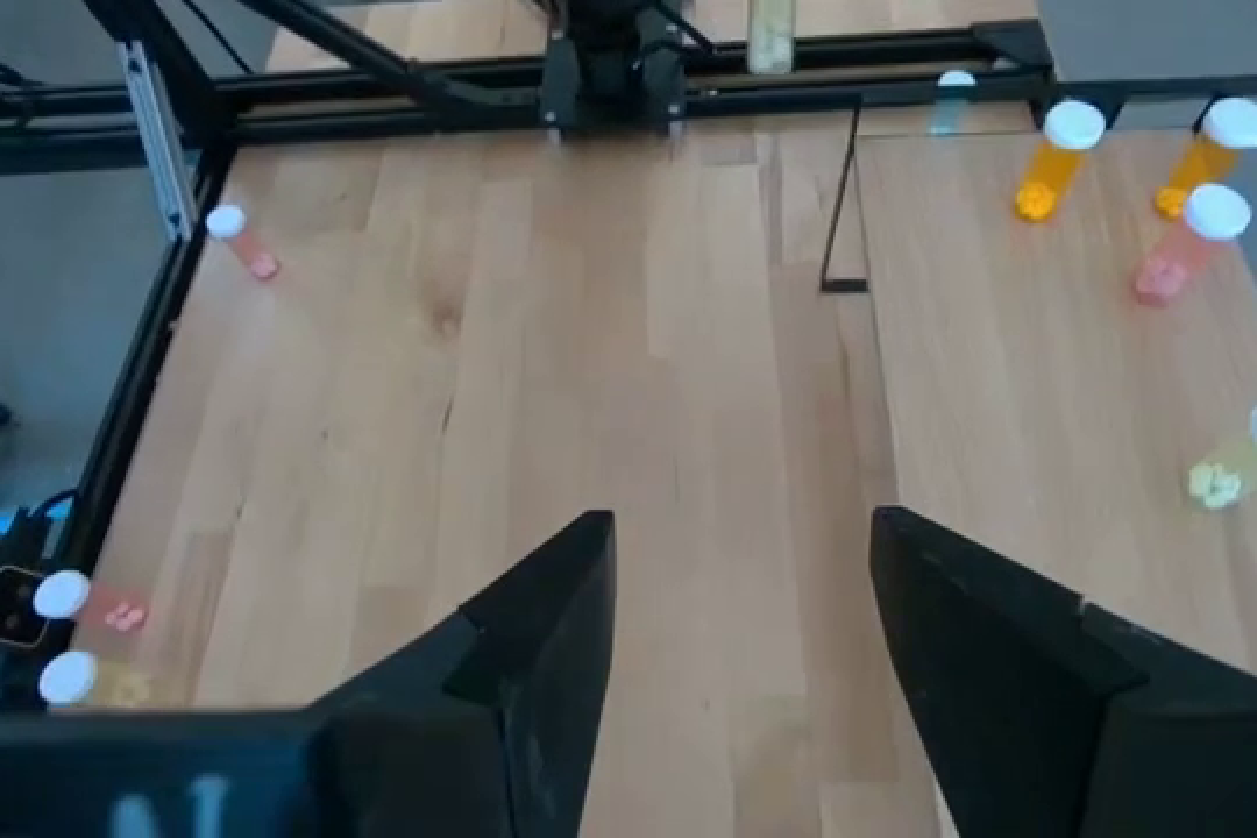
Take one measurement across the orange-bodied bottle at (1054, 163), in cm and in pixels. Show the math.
True span ~ 6.3 cm
Opposite edges: (1027, 219), (1085, 103)
Span in the image = sqrt((1085 - 1027)**2 + (219 - 103)**2) = 130 px
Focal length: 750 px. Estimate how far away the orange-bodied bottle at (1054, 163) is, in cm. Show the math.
Distance from the camera = focal length * true span / span in the image = 750 * 6.3 / 130 = 36.3 cm
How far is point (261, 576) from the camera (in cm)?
49.2
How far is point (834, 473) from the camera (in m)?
0.50
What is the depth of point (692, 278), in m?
0.58
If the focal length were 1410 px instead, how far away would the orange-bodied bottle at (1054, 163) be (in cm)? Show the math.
Distance from the camera = focal length * true span / span in the image = 1410 * 6.3 / 130 = 68.3 cm
